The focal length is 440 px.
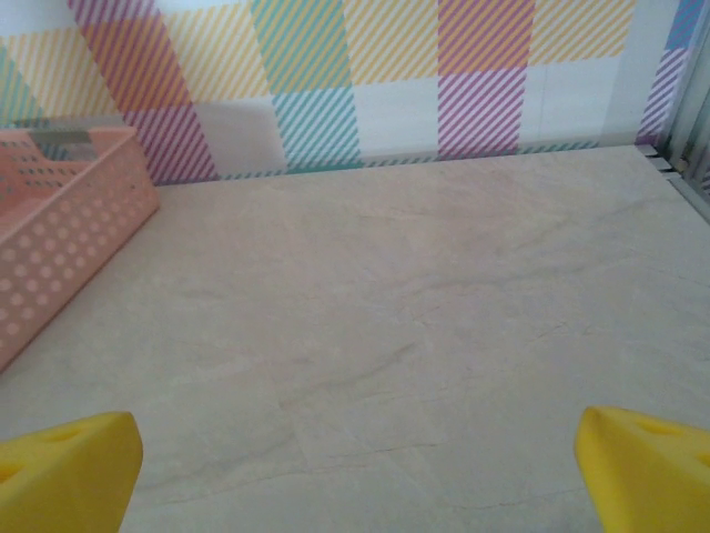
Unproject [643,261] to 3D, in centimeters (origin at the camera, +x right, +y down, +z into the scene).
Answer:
(21.9, -0.5, 32.1)

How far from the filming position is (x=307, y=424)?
257 millimetres

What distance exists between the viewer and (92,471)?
0.078 m

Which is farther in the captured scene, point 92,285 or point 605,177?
point 605,177

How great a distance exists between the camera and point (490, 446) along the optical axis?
0.234 metres

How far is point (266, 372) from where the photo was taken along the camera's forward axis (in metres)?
0.289

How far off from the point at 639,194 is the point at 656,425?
37.3 centimetres

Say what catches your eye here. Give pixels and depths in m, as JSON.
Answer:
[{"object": "pink basket", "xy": [56, 222], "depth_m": 0.339}]

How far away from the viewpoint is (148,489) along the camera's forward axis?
0.786 ft

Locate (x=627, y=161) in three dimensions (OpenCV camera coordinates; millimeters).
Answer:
(271, -104, 422)

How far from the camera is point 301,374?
0.284 metres

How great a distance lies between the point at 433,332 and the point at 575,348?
89 millimetres

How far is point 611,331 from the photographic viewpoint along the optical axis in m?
0.278

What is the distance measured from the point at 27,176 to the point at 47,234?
0.675 feet

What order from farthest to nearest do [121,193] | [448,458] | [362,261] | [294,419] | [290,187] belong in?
[290,187], [121,193], [362,261], [294,419], [448,458]

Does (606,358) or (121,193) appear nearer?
(606,358)

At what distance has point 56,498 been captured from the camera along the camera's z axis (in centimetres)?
6.9

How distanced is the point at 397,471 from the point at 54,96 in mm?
520
